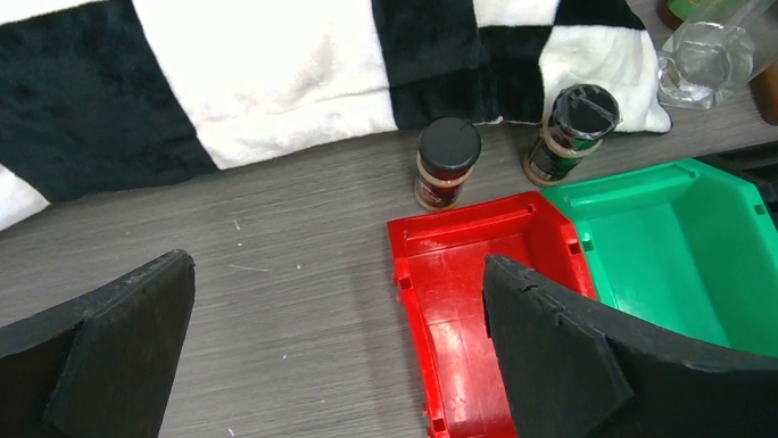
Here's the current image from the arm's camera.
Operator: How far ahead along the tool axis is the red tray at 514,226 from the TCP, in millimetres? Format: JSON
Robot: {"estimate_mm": 149}
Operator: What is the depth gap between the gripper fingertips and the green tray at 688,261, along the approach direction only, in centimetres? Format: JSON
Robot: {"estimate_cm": 12.7}
